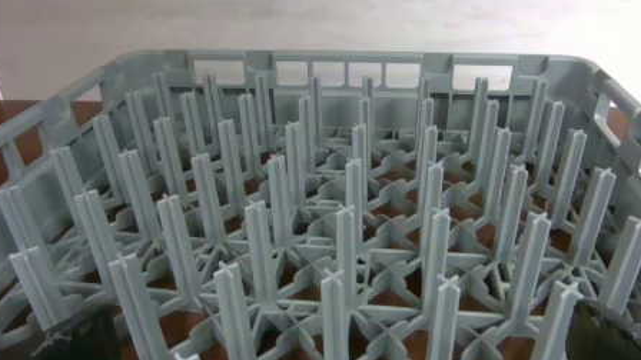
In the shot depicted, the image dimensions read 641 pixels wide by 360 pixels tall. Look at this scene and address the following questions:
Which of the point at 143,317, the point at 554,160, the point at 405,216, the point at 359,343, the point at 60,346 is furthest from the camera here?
the point at 554,160

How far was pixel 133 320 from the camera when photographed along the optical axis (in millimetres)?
257

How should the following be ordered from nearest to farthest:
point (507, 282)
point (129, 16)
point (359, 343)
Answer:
point (359, 343), point (507, 282), point (129, 16)

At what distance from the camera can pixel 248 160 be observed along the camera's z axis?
0.456m

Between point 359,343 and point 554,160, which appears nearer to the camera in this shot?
point 359,343

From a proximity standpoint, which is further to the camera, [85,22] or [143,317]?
[85,22]

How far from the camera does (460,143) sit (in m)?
0.482

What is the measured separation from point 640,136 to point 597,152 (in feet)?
0.211

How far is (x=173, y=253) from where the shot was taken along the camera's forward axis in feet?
0.985

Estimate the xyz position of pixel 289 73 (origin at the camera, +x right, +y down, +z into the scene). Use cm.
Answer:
(-3.4, -12.1, 52.7)

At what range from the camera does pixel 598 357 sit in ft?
0.272

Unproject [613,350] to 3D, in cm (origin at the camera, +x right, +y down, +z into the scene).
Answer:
(5.1, 3.0, 7.8)

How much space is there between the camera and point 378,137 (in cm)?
51.2

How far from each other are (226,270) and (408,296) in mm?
133

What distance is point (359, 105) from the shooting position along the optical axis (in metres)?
0.478

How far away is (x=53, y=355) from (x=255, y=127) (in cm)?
41.7

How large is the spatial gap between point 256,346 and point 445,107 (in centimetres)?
32.9

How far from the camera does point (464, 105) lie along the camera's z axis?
495 millimetres

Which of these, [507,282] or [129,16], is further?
[129,16]

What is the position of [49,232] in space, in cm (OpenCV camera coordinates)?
(-21.9, 4.2, 38.8)

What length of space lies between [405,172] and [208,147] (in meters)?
0.205

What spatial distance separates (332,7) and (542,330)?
0.449 metres

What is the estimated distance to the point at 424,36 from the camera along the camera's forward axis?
1.846 feet
